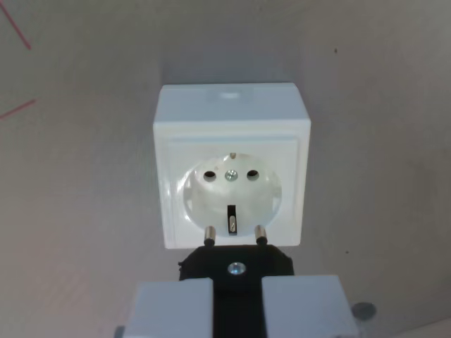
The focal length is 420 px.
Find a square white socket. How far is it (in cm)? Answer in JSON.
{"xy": [220, 133], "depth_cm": 15.3}
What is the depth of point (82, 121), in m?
0.207
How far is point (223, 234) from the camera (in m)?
0.179
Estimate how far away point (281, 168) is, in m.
0.161
